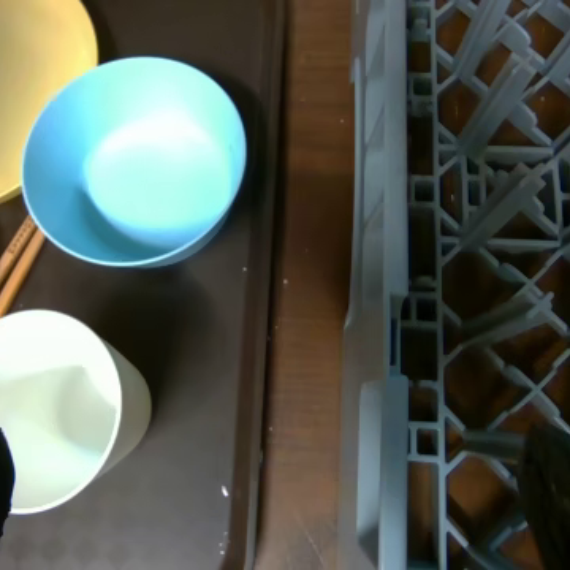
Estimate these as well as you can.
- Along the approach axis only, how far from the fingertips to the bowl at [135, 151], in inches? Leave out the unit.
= 9.5
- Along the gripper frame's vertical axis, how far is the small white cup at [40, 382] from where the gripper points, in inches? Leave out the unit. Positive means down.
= 3.2
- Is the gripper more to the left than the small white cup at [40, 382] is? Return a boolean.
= False
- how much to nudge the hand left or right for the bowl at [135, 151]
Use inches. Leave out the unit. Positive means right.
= -2.9
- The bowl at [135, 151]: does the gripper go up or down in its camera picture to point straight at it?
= up
